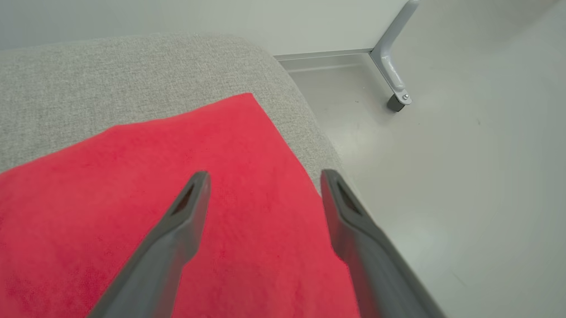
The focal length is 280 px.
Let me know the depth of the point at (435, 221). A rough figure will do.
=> Approximately 651mm
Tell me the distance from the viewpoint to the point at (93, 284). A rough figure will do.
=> Approximately 124mm
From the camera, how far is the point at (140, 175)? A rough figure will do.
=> Approximately 154mm
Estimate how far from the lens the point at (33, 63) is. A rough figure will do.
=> Approximately 205mm
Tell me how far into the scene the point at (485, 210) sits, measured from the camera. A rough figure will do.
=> Approximately 700mm
